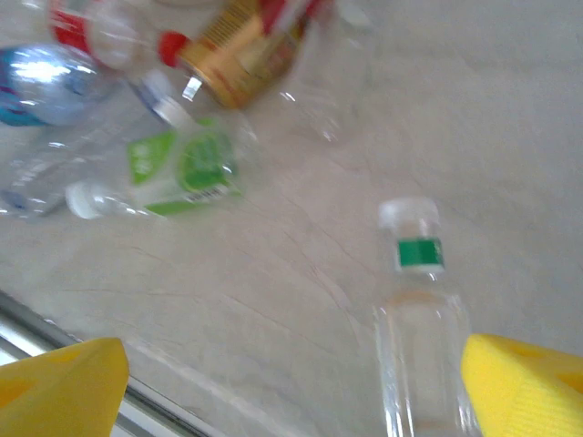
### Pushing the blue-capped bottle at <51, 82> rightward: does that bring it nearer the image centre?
Yes

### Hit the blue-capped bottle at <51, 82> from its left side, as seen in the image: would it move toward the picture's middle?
Yes

